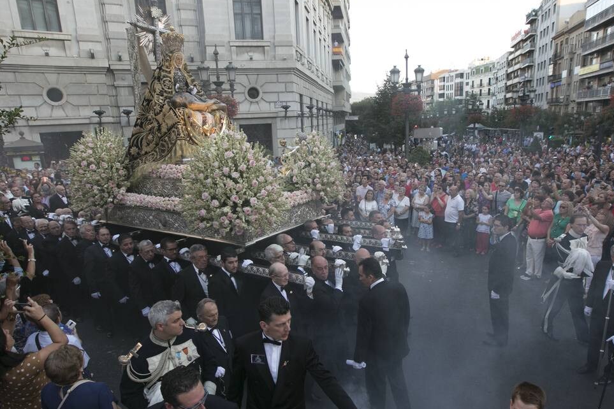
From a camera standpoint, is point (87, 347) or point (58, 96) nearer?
point (87, 347)

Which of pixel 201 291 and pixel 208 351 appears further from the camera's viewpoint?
pixel 201 291

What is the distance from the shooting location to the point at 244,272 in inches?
260

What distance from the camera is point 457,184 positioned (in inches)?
498

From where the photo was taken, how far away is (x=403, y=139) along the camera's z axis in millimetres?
28898

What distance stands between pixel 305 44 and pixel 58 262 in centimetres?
2248

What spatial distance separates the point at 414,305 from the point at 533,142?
29.8 metres

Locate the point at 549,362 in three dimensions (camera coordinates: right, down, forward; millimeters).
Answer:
(3673, 2400, 5953)

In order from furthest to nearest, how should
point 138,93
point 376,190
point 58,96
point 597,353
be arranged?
1. point 58,96
2. point 376,190
3. point 138,93
4. point 597,353

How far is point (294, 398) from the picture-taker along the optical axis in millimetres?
3599

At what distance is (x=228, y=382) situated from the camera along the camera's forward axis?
422 cm

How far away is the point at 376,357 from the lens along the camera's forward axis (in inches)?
188

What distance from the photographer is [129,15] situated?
73.4ft

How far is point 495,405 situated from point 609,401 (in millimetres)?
1500

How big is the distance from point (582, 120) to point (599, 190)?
36600 mm

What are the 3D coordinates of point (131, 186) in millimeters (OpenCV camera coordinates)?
(-3825, -387, 9262)

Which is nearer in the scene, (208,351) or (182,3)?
(208,351)

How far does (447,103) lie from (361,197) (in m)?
70.4

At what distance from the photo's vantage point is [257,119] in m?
23.8

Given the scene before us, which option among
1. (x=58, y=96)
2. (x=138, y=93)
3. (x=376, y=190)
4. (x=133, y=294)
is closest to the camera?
(x=133, y=294)

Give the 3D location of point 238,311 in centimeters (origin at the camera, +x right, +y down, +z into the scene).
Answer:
(-102, 161, 618)

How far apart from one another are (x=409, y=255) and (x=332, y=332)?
631 centimetres

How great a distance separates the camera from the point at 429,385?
18.2ft
